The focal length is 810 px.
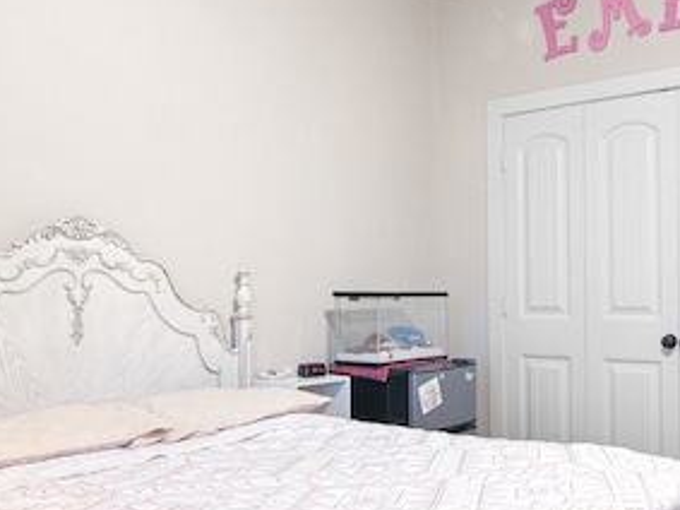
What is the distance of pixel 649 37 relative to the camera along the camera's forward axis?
11.2 ft

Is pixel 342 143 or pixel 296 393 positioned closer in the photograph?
pixel 296 393

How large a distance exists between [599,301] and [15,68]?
246cm

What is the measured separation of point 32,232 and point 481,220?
7.02ft

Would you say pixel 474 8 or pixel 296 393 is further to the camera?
pixel 474 8

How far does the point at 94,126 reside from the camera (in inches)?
113

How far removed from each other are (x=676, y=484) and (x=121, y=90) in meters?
2.21

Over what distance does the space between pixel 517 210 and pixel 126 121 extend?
1.86 meters

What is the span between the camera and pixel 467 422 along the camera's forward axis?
351 cm

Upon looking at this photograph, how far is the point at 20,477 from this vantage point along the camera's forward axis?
201 centimetres

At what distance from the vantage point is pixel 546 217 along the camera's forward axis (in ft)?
12.3

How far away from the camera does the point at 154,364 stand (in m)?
2.88

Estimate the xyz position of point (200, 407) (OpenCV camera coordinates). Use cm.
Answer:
(-42, 48, 259)

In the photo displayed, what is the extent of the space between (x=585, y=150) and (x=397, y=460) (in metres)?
2.08

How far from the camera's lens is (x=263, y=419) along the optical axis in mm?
2606

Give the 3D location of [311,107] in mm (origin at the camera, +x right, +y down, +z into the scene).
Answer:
(-110, -643, 3607)

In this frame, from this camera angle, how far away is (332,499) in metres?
1.71

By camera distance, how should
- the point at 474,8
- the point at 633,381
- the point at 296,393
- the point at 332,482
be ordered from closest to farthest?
the point at 332,482
the point at 296,393
the point at 633,381
the point at 474,8

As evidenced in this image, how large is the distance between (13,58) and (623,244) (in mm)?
2451

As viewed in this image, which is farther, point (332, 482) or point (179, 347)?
point (179, 347)

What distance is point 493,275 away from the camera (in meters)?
3.93

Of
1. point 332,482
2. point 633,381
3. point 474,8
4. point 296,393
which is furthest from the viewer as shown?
point 474,8

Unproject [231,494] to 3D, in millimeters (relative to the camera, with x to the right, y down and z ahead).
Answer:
(-229, 525, 1808)
